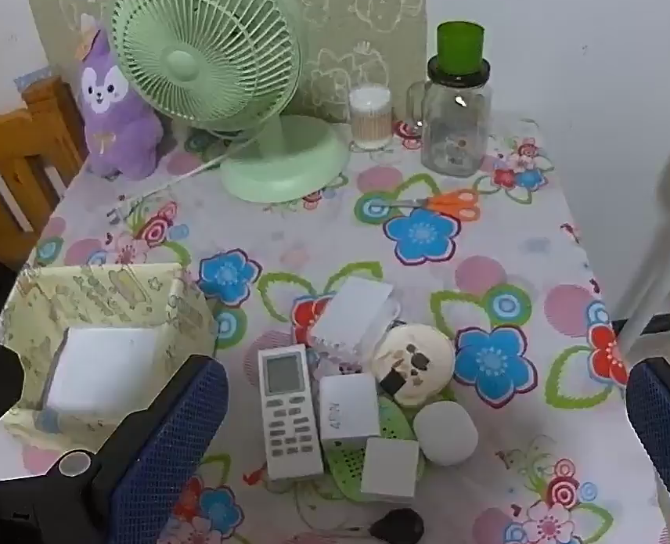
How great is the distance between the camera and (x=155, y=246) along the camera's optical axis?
0.56 m

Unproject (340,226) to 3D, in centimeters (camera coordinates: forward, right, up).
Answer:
(54.8, 0.6, 5.1)

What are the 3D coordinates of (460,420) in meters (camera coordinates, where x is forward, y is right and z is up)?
(0.370, 0.098, -0.123)

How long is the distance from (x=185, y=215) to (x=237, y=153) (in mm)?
111

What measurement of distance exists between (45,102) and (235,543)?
0.67 meters

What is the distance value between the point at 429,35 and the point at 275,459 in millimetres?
540

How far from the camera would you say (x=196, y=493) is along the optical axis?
0.37 meters

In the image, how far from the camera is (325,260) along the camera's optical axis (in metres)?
0.52

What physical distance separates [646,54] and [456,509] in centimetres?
66.2

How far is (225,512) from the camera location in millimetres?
357

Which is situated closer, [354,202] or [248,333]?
[248,333]

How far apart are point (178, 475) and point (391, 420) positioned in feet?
1.02

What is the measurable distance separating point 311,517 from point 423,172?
0.42 meters

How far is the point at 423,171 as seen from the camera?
0.59 metres

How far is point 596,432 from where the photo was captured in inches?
13.78

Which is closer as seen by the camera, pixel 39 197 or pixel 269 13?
pixel 269 13

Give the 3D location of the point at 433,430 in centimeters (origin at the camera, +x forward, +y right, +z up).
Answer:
(37.1, 7.5, -12.9)

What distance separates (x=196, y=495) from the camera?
1.209 ft

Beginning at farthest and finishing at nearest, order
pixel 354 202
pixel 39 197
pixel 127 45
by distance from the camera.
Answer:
1. pixel 39 197
2. pixel 354 202
3. pixel 127 45

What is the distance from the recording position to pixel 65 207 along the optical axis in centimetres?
64.5

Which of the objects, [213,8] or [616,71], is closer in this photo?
[213,8]

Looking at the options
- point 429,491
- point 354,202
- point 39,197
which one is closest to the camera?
point 429,491

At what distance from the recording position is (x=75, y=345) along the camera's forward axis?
0.47m
